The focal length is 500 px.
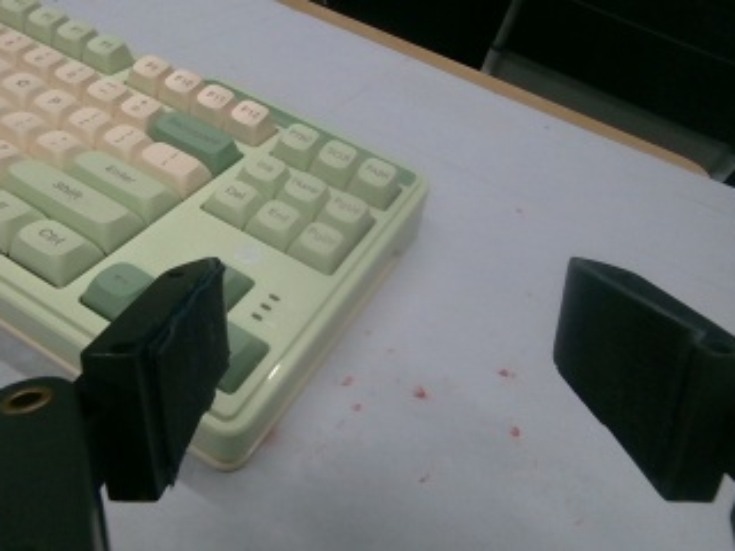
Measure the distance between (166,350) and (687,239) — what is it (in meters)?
0.346

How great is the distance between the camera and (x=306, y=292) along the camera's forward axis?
0.172m

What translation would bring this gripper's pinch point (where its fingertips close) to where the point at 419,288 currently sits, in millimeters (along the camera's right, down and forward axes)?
(18, -1, 114)

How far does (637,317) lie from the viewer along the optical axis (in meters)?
0.080

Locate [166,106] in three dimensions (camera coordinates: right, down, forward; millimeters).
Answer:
(-93, -78, 226)

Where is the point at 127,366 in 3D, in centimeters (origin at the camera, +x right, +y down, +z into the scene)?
(-3.2, 1.2, 6.5)

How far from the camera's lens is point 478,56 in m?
1.612

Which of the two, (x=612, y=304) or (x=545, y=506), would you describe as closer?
(x=612, y=304)

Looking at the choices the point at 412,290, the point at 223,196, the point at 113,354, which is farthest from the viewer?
the point at 412,290

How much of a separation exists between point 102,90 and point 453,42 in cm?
163.2

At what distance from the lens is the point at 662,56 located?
1378 millimetres

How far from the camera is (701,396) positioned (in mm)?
70

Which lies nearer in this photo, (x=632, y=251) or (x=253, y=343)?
(x=253, y=343)

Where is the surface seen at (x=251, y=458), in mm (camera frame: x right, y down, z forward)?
(-36, 56, 152)

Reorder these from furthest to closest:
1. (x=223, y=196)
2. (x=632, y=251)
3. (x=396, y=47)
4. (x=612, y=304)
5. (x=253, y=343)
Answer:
(x=396, y=47), (x=632, y=251), (x=223, y=196), (x=253, y=343), (x=612, y=304)

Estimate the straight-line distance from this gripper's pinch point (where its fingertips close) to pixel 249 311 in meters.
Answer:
0.066

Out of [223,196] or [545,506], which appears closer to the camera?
[545,506]

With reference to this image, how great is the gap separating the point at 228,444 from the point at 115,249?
3.11 inches

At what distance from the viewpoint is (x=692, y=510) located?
0.595 feet

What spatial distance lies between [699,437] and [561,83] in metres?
1.677

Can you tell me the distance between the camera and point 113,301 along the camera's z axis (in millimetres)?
147

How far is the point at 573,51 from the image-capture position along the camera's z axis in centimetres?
148.0

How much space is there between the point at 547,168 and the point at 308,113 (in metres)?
0.165

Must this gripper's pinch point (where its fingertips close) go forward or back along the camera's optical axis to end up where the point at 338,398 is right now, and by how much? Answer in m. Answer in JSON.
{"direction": "forward", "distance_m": 0.062}

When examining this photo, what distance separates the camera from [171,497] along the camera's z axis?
0.138 meters

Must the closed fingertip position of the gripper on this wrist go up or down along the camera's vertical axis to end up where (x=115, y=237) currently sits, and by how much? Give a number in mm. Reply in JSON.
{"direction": "up", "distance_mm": 19}
